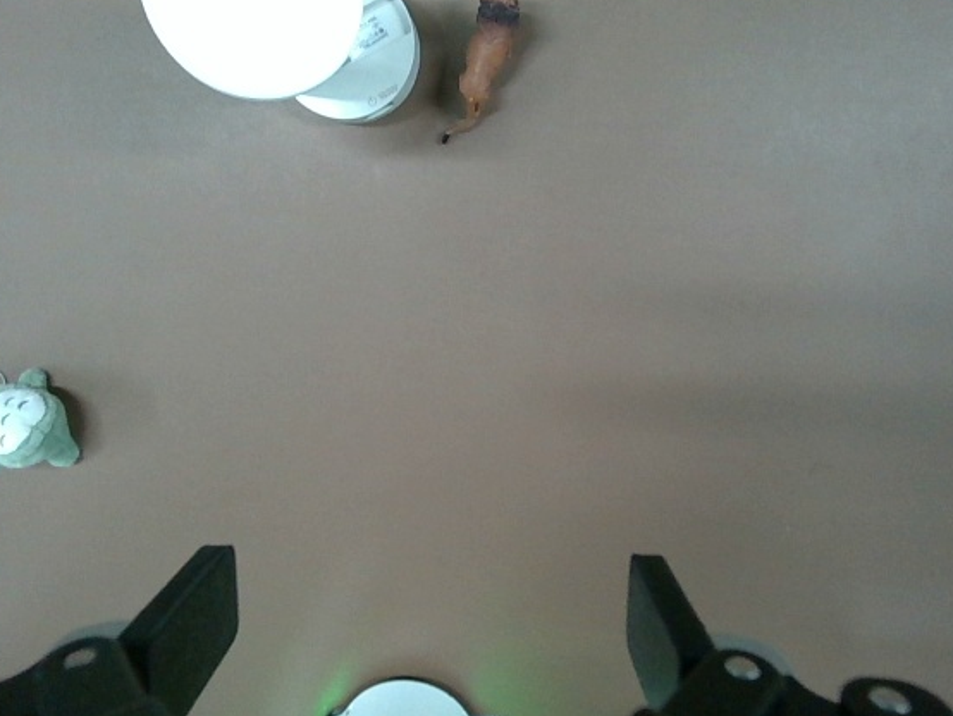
In the gripper's forward direction, the gap from the tips to the small orange-brown lion statue measures 35 centimeters.
From the wrist cam's viewpoint, getting the tool on the small orange-brown lion statue means going up.
I need to move sideways to line up with the small orange-brown lion statue, and the move is 3 centimeters right.
